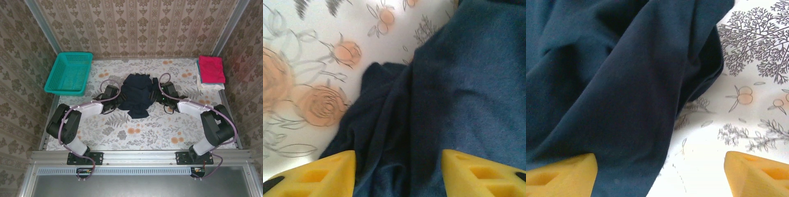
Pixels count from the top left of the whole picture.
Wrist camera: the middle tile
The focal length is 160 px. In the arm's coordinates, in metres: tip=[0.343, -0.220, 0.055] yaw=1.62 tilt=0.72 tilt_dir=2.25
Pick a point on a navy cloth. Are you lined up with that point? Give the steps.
Navy cloth: at (447, 90)
Where the gripper would land if it went straight down: (396, 155)
Error right in the picture: about 0.029 m
Error up in the picture: about 0.039 m
Picture right, in the arm's axes = (cos(yaw), sin(yaw)) = (cos(1.62), sin(1.62)) = (-0.049, 0.999)
Picture up, in the arm's axes = (-sin(yaw), cos(yaw)) = (-0.999, -0.049)
Move = error right * picture right + error up * picture up = 0.029 * (-0.049, 0.999) + 0.039 * (-0.999, -0.049) = (-0.040, 0.027) m
New position = tip + move = (0.343, -0.220) + (-0.040, 0.027) = (0.303, -0.193) m
Distance to move = sqrt((-0.040)^2 + 0.027^2) = 0.048 m
Lined up (within 0.02 m)? 0.048 >= 0.02, so no
